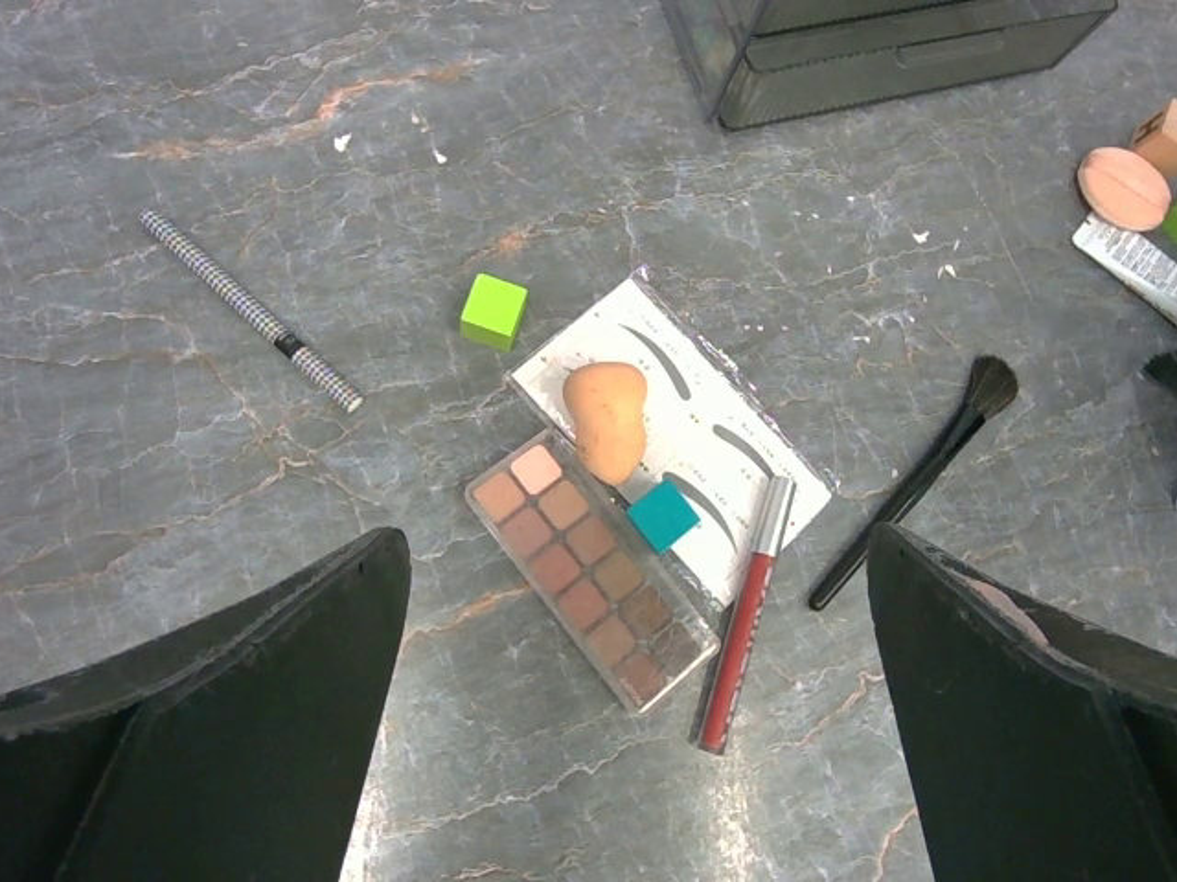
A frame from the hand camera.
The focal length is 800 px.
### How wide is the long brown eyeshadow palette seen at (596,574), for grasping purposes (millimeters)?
52 millimeters

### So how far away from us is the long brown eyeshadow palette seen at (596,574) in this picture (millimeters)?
366 millimeters

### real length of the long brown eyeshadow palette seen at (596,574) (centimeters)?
12.9 centimeters

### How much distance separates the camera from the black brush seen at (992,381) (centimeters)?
42.9 centimeters

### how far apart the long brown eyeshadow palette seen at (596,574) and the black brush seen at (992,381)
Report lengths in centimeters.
23.9 centimeters

